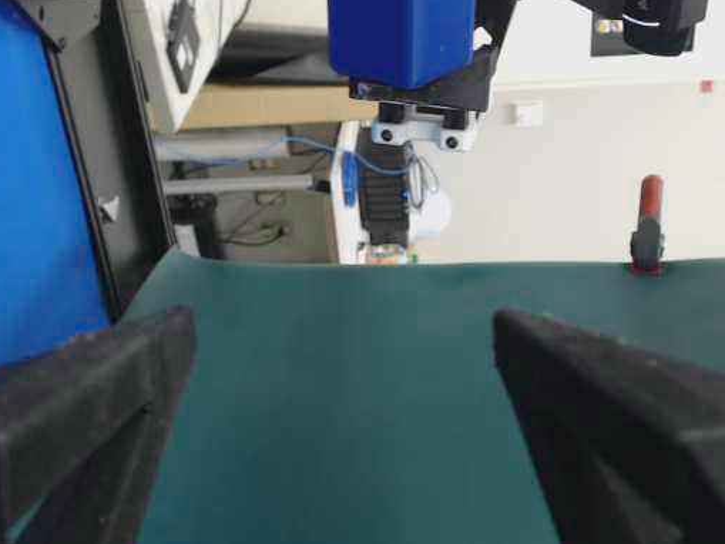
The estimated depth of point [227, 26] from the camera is 1.36 meters.
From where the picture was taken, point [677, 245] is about 2.83 meters away.
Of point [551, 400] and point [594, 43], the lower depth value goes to point [551, 400].
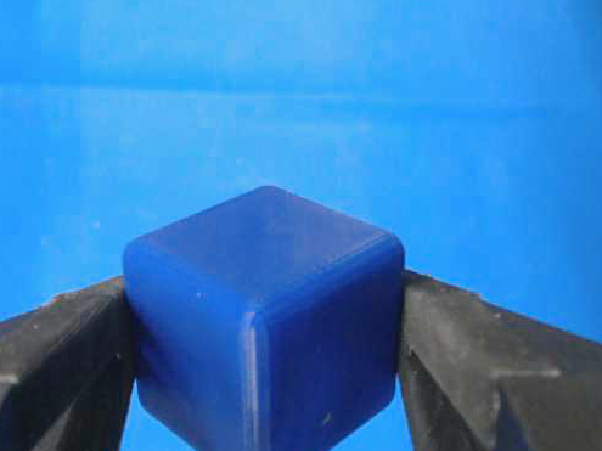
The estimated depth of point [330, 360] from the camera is 0.12 meters.
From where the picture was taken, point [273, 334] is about 0.11 meters away.
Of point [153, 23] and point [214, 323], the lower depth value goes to point [214, 323].
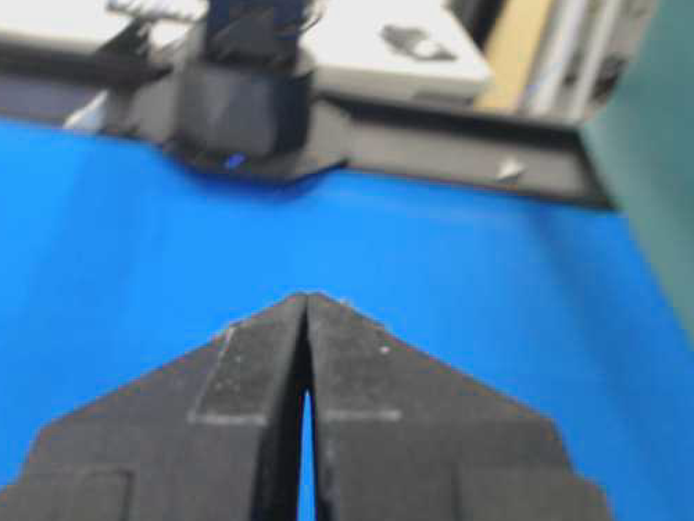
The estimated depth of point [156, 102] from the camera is 0.81 meters.
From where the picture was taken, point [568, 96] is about 2.33 meters away.
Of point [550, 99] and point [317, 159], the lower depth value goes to point [317, 159].
